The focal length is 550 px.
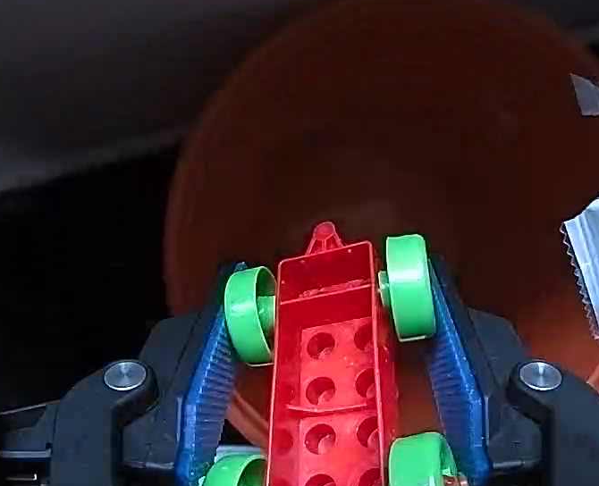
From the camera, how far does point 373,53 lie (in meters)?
0.257

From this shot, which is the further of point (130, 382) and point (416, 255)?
point (416, 255)

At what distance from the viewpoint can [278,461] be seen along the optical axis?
0.081 m

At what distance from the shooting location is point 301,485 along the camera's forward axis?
0.076m

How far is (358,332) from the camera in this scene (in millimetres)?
97

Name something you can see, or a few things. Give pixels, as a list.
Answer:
- orange-brown round bin (404, 96)

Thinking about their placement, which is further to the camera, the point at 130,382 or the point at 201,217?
the point at 201,217

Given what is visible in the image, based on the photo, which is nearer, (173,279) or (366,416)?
(366,416)

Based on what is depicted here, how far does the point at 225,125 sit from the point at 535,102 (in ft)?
0.517

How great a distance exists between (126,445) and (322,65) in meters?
0.216

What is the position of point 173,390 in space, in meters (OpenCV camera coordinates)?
(-0.020, 0.024, 0.083)

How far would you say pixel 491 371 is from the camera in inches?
3.22

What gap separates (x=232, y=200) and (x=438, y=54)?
127 millimetres

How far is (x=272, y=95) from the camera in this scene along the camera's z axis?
9.87 inches

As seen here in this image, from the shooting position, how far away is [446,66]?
0.264 m

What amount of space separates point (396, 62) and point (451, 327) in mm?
203

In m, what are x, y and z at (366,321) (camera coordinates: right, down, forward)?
(0.012, 0.014, 0.098)

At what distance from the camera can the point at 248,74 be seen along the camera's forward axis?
228 millimetres
